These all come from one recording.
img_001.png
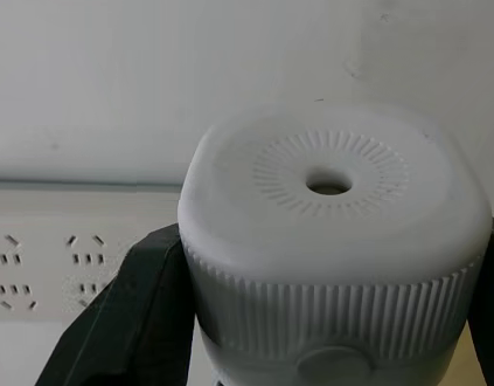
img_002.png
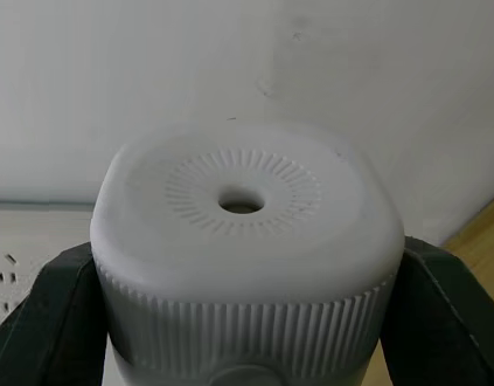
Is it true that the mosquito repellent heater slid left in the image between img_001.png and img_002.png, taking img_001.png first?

yes

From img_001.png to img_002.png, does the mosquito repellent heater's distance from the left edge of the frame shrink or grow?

shrink

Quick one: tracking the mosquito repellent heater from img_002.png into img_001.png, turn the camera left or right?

right

